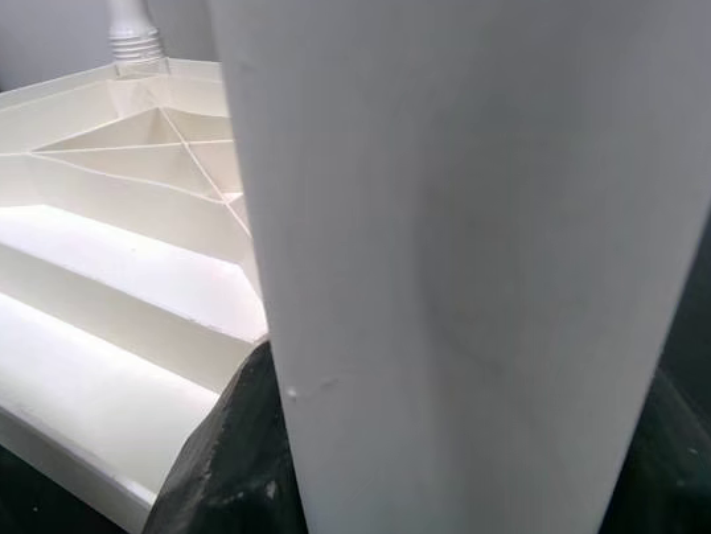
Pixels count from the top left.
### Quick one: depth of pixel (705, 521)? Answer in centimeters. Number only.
5.2

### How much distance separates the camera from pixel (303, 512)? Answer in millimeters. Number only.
62

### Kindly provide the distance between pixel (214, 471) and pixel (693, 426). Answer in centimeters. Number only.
5.3

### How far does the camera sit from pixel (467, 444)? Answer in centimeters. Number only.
5.2

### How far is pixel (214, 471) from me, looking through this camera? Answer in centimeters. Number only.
5.8

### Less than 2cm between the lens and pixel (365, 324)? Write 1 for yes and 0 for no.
0

